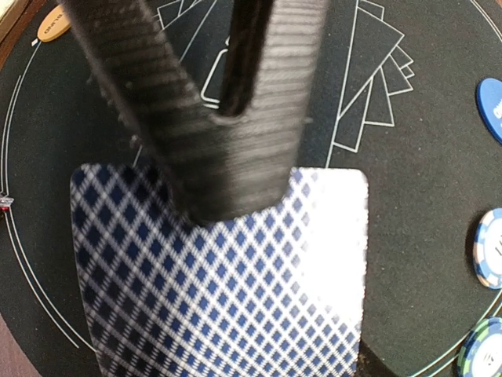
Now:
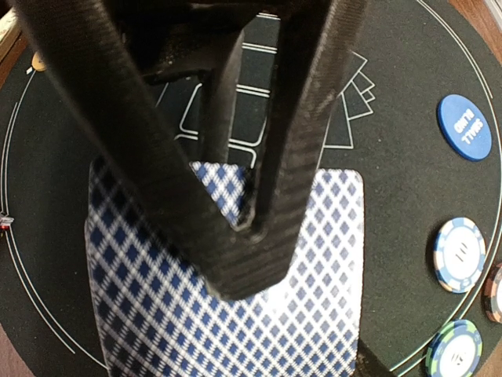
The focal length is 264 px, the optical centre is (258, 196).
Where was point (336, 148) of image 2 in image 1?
[377, 125]
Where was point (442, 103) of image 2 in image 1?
[481, 86]
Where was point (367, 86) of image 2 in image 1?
[406, 61]
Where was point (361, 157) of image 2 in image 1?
[403, 136]
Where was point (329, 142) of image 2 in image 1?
[369, 118]
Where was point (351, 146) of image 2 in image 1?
[392, 124]
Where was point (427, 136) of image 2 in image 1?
[467, 119]
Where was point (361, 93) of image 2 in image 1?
[400, 68]
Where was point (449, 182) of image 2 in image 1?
[488, 170]
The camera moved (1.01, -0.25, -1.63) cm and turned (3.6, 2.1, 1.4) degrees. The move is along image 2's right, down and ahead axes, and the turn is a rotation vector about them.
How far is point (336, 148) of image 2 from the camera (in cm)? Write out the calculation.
Same point in image 1: (377, 125)
Lens distortion: too large to triangulate
Depth ~ 13.5 cm
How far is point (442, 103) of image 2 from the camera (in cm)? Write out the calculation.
Same point in image 1: (481, 86)
Lens distortion: too large to triangulate
Depth ~ 13.9 cm
